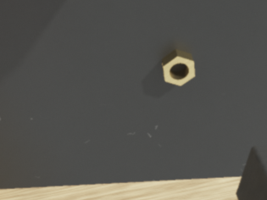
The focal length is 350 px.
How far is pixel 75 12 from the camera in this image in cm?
28.4

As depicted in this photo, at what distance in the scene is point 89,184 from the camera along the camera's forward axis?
406mm

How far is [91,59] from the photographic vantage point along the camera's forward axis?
31.0 cm

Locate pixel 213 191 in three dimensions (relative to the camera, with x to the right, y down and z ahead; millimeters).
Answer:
(96, 111, 423)

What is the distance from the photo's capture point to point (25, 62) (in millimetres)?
308

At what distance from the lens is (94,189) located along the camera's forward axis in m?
0.413

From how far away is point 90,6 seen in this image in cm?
28.2

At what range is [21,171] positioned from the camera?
389 mm

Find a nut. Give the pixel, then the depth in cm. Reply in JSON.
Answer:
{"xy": [181, 74], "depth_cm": 31.6}

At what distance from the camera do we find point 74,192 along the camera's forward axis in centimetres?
41.5
